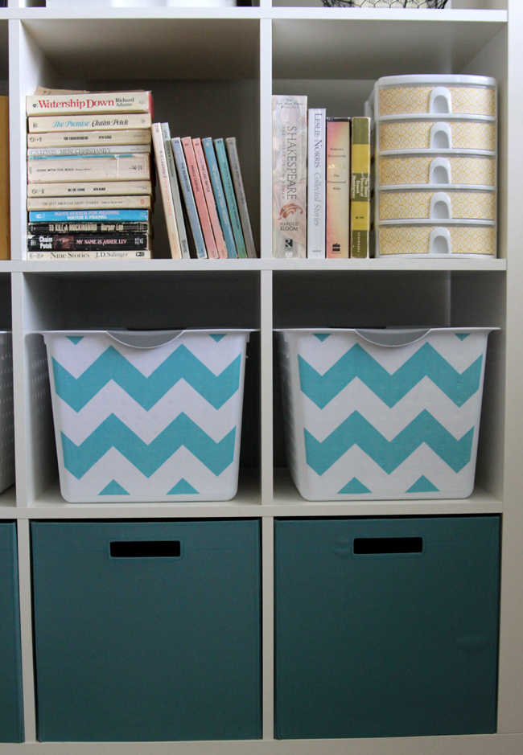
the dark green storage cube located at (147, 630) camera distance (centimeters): 123.7
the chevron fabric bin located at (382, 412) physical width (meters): 0.286
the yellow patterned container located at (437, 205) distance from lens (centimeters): 124.7
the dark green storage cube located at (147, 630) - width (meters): 0.329
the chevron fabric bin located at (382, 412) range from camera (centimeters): 124.5
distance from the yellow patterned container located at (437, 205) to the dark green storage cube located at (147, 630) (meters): 0.751
